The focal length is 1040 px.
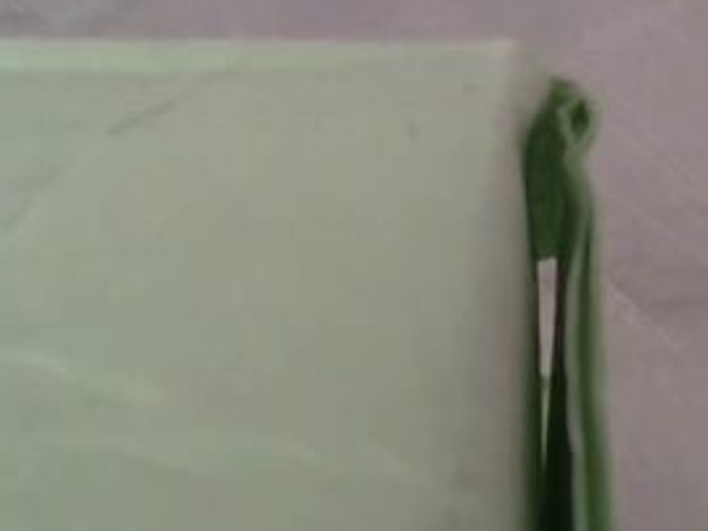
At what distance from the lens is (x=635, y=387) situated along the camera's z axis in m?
0.169

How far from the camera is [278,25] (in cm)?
24.0

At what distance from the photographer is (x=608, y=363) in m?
0.173

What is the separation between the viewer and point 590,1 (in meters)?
0.200

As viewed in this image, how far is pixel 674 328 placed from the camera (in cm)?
16.9

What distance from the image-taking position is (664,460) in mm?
162
